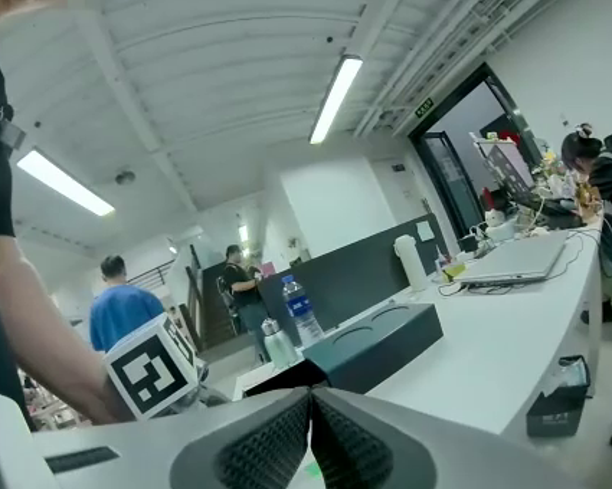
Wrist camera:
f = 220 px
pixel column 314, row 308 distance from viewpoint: 0.66 meters.
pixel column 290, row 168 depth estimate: 2.97 meters.
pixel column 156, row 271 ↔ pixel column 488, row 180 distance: 5.81 meters.
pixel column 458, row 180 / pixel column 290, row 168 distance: 3.08 meters.
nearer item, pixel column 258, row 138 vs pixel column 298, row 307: Pixel column 298, row 307.
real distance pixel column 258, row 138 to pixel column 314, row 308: 2.70 meters.
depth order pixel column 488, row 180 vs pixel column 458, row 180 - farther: Pixel column 458, row 180.
